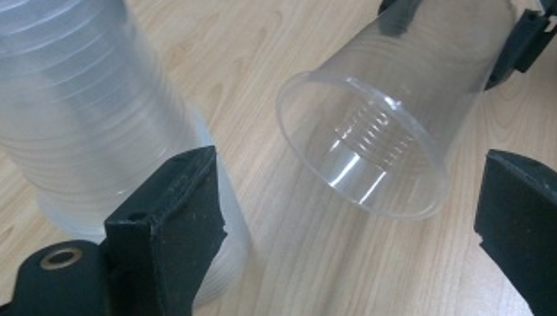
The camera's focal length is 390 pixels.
What's the depth of the surface at <504, 41> in this frame? Approx. 14.9 cm
From where the camera is, is the surface at <52, 144> the more distant one compared to the surface at <426, 265>? Write 1 for yes and 0 for no. 0
distance camera the surface at <7, 31> Approx. 9.8 cm
Can you tell me whether the surface at <265, 134> or the surface at <87, 139> is closer to the camera? The surface at <87, 139>
Estimate the distance from the camera to the surface at <217, 142>. Approx. 29.0 cm
